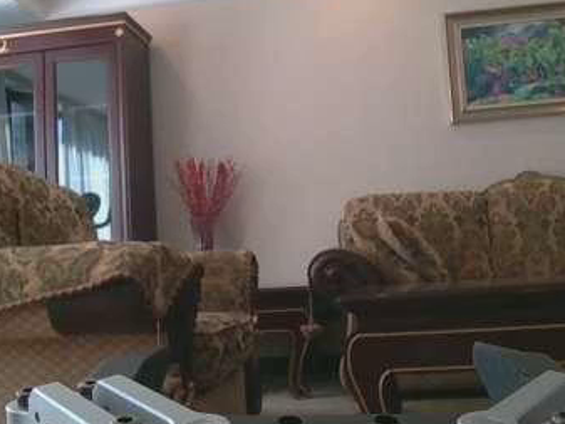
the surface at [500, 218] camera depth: 335.3 centimeters
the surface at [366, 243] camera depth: 300.1 centimeters
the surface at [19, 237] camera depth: 195.9 centimeters
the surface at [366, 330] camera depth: 168.8 centimeters
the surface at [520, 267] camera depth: 318.7 centimeters
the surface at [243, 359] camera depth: 206.2 centimeters
